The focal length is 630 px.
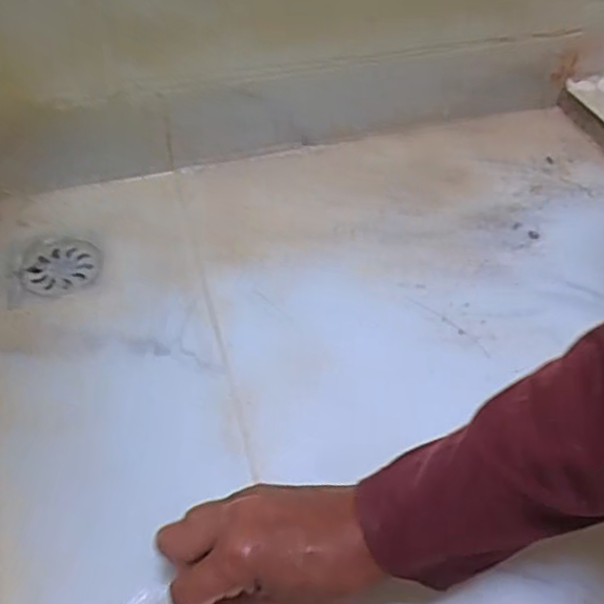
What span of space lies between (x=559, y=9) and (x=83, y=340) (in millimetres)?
598

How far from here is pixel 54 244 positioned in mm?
639

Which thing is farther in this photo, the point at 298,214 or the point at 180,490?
the point at 298,214

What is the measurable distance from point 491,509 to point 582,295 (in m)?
0.32

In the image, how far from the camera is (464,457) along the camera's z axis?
0.36 m

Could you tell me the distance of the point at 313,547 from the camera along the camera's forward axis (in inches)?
14.10

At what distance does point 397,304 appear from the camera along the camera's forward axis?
22.81 inches

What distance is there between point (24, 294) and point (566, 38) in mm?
643

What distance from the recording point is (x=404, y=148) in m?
0.73

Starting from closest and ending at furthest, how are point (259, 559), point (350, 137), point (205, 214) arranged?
point (259, 559), point (205, 214), point (350, 137)

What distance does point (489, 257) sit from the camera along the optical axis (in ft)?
2.03

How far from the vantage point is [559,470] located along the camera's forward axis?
0.33 meters

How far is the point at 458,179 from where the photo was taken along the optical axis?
0.70 m

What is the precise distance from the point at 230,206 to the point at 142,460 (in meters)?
0.29

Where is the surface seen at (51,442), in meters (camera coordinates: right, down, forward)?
(-0.191, 0.107, 0.483)

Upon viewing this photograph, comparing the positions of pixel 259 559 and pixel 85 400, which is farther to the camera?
pixel 85 400

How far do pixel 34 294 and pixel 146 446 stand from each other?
0.21 meters

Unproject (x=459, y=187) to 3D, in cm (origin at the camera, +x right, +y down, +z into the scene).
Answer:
(17.3, -12.6, 69.8)

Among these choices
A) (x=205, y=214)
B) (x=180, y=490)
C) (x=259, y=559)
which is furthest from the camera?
(x=205, y=214)

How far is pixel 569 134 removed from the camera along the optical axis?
747 millimetres

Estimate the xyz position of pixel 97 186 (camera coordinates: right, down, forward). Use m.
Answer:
(-0.219, -0.123, 0.678)

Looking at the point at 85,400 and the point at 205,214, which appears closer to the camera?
the point at 85,400

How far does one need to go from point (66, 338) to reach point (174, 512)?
0.19m
